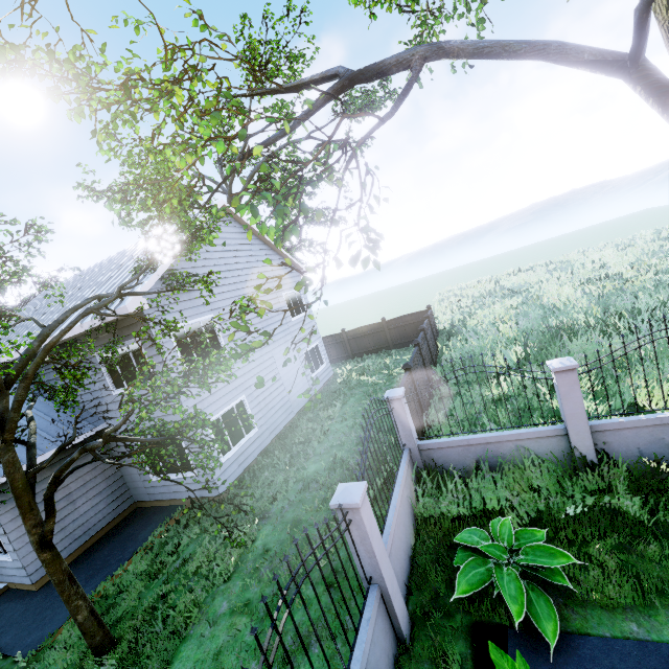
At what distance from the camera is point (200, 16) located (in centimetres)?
493

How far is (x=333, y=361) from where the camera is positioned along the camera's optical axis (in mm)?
22047

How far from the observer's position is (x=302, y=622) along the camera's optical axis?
5.45 m

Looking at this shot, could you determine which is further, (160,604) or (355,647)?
(160,604)

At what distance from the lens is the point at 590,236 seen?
1866 inches

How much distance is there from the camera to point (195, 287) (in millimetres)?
10938

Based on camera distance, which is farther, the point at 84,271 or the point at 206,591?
the point at 84,271

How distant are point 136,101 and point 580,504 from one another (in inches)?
419

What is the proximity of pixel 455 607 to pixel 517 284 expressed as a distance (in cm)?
2681

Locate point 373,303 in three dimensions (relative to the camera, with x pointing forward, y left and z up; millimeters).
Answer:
(55406, -6493, 5108)

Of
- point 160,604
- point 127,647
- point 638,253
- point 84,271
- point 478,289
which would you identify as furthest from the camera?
point 478,289

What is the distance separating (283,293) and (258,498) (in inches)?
367

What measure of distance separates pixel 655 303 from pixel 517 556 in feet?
44.4

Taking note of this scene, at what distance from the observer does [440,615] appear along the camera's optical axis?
502 cm

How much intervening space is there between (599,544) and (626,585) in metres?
0.64

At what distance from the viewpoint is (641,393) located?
826 centimetres

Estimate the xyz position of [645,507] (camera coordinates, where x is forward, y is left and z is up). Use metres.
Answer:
(5.40, -5.02, -2.79)

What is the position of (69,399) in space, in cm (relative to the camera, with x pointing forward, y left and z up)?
(732, 580, -143)

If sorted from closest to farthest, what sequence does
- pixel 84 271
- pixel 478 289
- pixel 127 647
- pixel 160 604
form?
pixel 127 647
pixel 160 604
pixel 84 271
pixel 478 289

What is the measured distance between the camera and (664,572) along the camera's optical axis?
4578 mm

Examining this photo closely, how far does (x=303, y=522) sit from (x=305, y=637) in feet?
8.02

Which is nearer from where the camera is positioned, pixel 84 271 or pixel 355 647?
pixel 355 647

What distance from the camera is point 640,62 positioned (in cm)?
421
